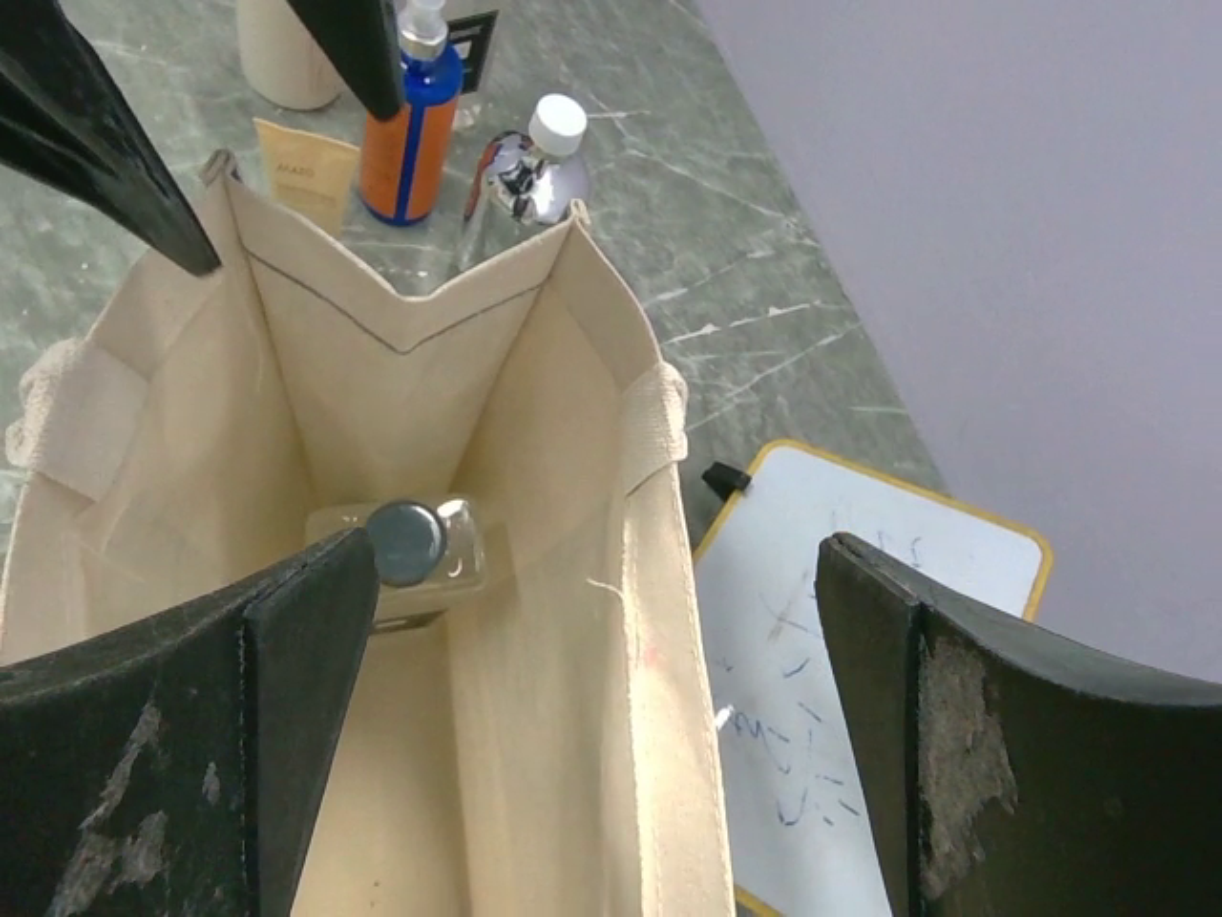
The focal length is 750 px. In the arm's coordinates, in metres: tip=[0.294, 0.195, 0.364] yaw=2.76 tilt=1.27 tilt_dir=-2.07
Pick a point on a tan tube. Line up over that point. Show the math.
Tan tube: pixel (312, 167)
Spot straight below the gripper: (413, 671)
Error right in the image ≈ -0.095 m
Error up in the image ≈ 0.257 m
Image right, in the arm's axes = (cos(yaw), sin(yaw)) = (cos(2.76), sin(2.76)) = (-0.928, 0.372)
Image up, in the arm's axes = (-sin(yaw), cos(yaw)) = (-0.372, -0.928)
Move = error right × image right + error up × image up = -0.095 × (-0.928, 0.372) + 0.257 × (-0.372, -0.928) = (-0.007, -0.274) m
Target = tip + move = (0.294, 0.195) + (-0.007, -0.274) = (0.287, -0.079) m
Length of the move = √((-0.007)² + (-0.274)²) = 0.274 m
Lined up before moving (within 0.02 m)? 0.274 ≥ 0.02, so no
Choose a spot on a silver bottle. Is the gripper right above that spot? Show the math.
Silver bottle: pixel (531, 176)
Spot straight below the gripper: (413, 671)
Error right in the image ≈ 0.029 m
Error up in the image ≈ 0.285 m
Image right, in the arm's axes = (cos(yaw), sin(yaw)) = (cos(2.76), sin(2.76)) = (-0.928, 0.372)
Image up, in the arm's axes = (-sin(yaw), cos(yaw)) = (-0.372, -0.928)
Move = error right × image right + error up × image up = 0.029 × (-0.928, 0.372) + 0.285 × (-0.372, -0.928) = (-0.133, -0.254) m
Target = tip + move = (0.294, 0.195) + (-0.133, -0.254) = (0.161, -0.059) m
Length of the move = √((-0.133)² + (-0.254)²) = 0.287 m
Lined up (within 0.02 m)? 0.287 ≥ 0.02, so no
